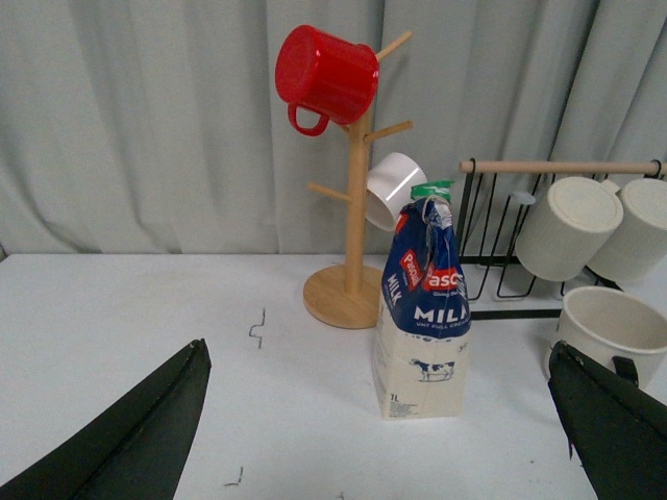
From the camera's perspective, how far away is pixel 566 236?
424 millimetres

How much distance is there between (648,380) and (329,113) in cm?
37.5

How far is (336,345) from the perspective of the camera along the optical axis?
0.47 m

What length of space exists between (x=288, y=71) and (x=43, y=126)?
33.5 cm

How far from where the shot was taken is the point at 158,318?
0.50 metres

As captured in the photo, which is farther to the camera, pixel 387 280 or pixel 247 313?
pixel 247 313

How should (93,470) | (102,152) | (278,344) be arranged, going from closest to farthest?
(93,470) → (278,344) → (102,152)

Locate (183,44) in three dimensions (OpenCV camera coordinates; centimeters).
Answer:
(-16.0, -22.7, 44.3)

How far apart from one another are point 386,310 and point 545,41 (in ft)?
1.15

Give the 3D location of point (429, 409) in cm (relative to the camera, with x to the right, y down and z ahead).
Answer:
(8.9, 14.1, 38.1)

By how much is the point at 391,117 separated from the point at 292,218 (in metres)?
0.19

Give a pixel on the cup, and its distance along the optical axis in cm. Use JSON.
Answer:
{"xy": [614, 329], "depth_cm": 42.6}

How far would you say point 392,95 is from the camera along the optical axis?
0.47m

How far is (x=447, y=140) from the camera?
51.6 centimetres

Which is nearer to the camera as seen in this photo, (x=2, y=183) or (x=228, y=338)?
(x=228, y=338)

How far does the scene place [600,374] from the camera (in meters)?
0.09

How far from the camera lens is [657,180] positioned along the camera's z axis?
452 mm

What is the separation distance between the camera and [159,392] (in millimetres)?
78

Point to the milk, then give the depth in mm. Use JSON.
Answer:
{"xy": [422, 302], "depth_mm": 311}
